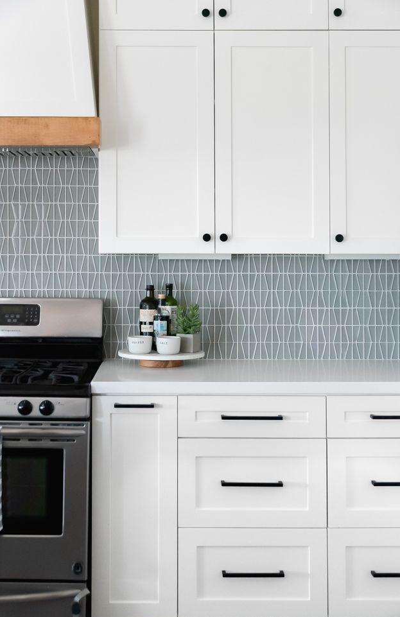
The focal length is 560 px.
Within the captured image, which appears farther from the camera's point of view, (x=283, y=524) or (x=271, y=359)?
(x=271, y=359)

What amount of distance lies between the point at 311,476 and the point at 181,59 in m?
1.68

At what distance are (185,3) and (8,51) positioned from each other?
0.72m

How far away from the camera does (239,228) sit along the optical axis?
2.28 meters

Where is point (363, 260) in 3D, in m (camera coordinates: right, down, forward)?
(0.75, -0.22, 2.61)

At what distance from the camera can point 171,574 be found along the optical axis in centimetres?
203

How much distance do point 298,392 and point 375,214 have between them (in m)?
0.82

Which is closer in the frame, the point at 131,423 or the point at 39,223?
the point at 131,423

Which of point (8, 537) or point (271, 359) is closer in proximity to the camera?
point (8, 537)

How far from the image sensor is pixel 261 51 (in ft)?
7.38

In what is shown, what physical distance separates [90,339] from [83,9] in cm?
133

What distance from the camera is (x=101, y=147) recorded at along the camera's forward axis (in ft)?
7.40

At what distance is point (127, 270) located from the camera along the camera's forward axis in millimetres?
2583

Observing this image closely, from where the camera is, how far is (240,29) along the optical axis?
7.37 feet

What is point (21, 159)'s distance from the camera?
2543 millimetres

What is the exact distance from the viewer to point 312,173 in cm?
228

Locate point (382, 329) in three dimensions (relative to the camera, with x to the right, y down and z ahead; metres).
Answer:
(0.85, 0.10, 2.61)

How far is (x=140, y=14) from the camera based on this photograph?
2229 mm

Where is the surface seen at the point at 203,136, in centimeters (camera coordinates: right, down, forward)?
(1, -69, 225)

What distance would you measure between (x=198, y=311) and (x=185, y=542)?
0.99m

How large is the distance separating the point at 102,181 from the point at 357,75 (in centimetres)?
111
